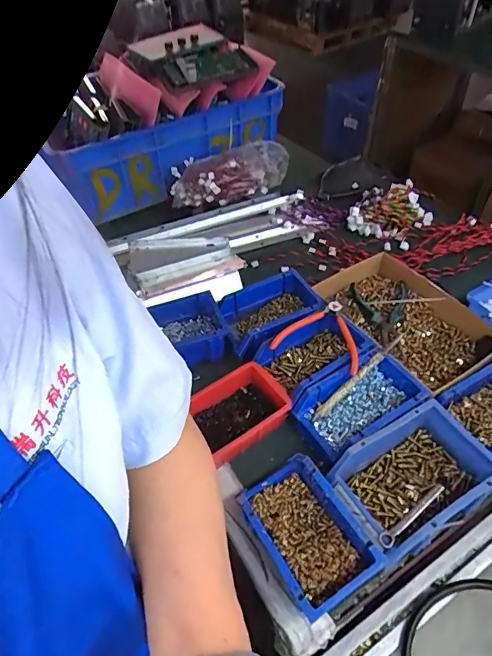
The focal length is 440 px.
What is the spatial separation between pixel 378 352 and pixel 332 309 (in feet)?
0.331

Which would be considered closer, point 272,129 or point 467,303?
point 467,303

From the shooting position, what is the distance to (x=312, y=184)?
1103 millimetres

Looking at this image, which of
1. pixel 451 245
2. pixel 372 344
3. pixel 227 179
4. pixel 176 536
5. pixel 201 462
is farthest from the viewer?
pixel 227 179

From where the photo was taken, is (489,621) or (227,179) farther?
(227,179)

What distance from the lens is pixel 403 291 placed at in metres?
0.770

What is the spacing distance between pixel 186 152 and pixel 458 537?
0.988 meters

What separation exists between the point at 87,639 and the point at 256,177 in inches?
36.63

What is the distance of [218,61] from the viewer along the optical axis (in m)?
1.192

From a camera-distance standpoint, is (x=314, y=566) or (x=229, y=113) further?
(x=229, y=113)

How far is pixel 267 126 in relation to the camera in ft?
3.812

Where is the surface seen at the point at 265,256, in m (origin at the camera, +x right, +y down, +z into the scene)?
(0.039, -0.145, 0.896)

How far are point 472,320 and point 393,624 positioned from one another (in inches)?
17.45

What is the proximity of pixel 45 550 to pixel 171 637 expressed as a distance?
0.091m

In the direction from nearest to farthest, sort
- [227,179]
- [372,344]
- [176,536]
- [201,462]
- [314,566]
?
[176,536]
[201,462]
[314,566]
[372,344]
[227,179]

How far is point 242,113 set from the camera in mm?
1124

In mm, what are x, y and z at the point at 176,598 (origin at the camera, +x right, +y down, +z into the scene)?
(-41, 162, 265)

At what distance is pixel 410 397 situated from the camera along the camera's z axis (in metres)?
0.623

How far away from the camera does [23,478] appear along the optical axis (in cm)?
20.4

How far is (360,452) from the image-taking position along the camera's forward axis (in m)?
0.547

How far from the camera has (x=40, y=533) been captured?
0.718ft

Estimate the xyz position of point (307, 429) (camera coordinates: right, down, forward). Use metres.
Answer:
(0.086, 0.141, 0.616)

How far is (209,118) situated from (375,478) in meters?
0.918
